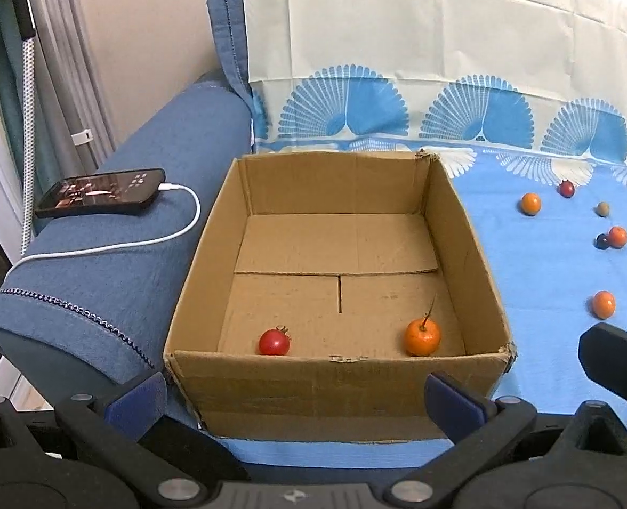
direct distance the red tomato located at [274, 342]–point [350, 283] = 5.5 inches
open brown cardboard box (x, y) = [341, 376]
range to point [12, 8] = 19.6 inches
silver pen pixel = no silver pen visible
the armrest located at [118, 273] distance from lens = 13.2 inches
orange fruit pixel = [422, 337]
